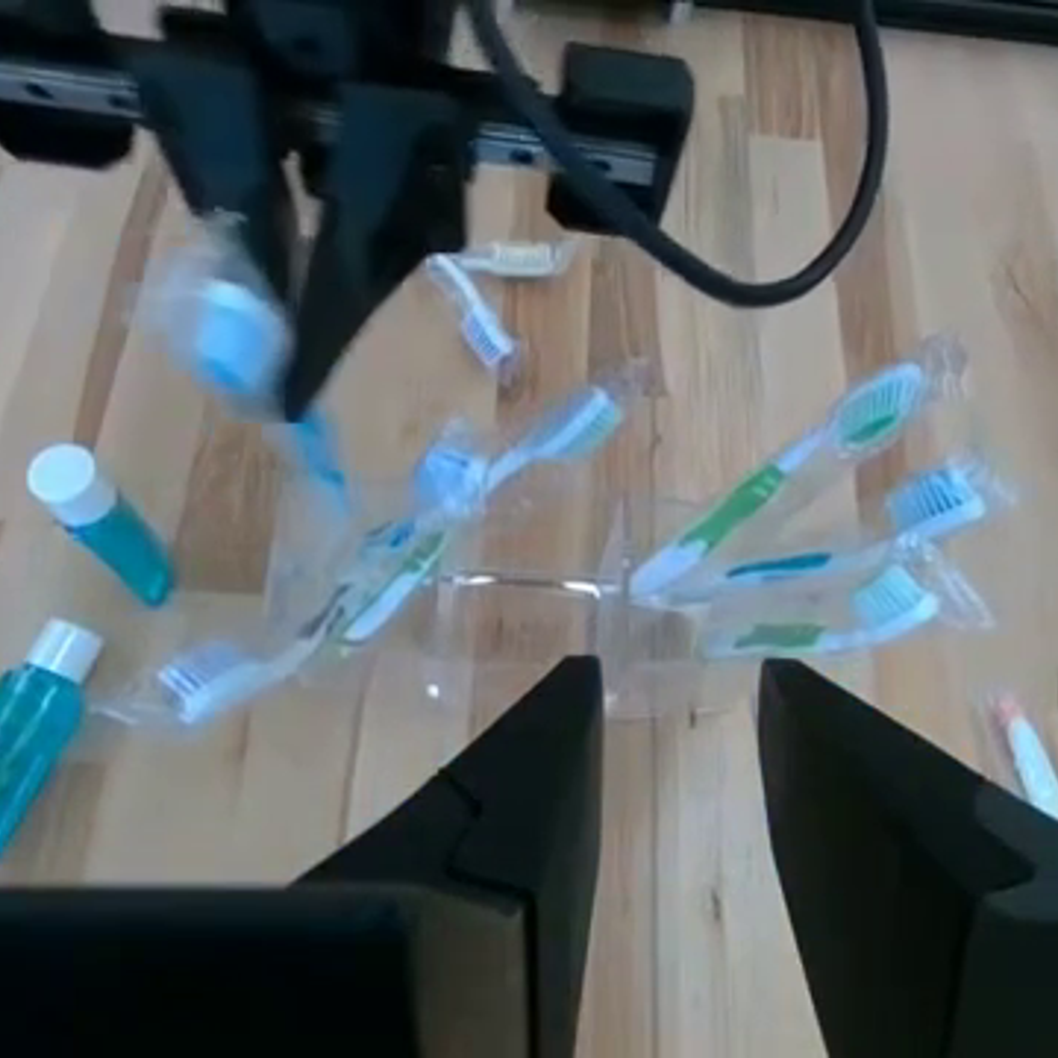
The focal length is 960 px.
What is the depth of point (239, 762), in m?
0.374
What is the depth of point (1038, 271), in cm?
52.3
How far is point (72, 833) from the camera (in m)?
0.357
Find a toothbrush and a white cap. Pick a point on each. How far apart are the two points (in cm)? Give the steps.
Toothbrush: at (874, 409), depth ≈ 26.8 cm
White cap: at (77, 495), depth ≈ 32.2 cm
Difference across the image ≈ 25.4 cm
Depth difference = 32.2 - 26.8 = 5.4 cm
Total distance = √(difference across the image² + depth difference²) = √(25.4² + 5.4²) = 26.0 cm
